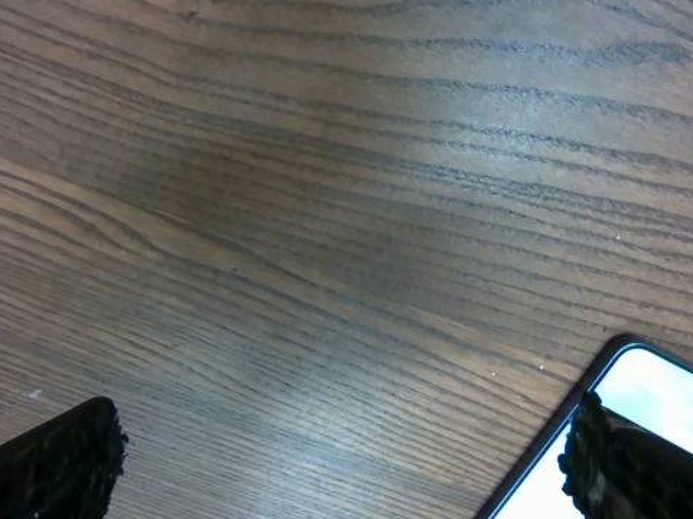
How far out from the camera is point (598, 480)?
0.087 metres

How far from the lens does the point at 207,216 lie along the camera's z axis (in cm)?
17.6

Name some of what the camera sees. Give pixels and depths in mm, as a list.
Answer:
- wood-grain tabletop [351, 172]: 169 mm
- phone [676, 418]: 183 mm

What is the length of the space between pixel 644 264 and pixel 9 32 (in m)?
0.241

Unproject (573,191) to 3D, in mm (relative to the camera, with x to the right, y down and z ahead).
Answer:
(82, -25, 167)

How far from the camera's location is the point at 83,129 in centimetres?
16.9

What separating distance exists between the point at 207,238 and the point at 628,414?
17.9 centimetres

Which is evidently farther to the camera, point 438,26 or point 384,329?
point 384,329

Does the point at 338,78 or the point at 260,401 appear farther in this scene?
the point at 260,401

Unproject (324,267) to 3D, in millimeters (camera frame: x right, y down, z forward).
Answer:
(-9, 3, 180)

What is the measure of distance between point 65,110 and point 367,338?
13.9 centimetres

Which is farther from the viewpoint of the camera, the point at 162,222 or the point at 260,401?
the point at 260,401

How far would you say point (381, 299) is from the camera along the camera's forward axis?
0.183 m

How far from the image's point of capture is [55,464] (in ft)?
0.248

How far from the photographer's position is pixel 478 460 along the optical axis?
20.3cm

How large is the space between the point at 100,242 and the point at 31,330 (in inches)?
2.06

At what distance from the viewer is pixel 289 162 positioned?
0.169 metres

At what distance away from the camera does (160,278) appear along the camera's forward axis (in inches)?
7.27
